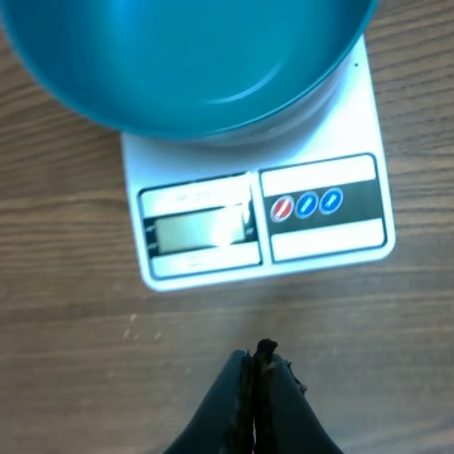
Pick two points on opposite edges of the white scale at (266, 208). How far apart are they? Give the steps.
Actual span: about 15.2 cm
Edge pixels: (127, 189), (382, 147)
Span in the image = sqrt((382 - 127)^2 + (189 - 147)^2) = 258 px
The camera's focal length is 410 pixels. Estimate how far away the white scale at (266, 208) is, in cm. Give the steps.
Depth = focal length * actual span / span in the image = 410 * 15.2 / 258 = 24.2 cm
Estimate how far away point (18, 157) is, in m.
0.274
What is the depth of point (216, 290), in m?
0.258
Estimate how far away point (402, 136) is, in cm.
25.6
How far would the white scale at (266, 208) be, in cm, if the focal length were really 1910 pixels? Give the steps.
Depth = focal length * actual span / span in the image = 1910 * 15.2 / 258 = 112.5 cm
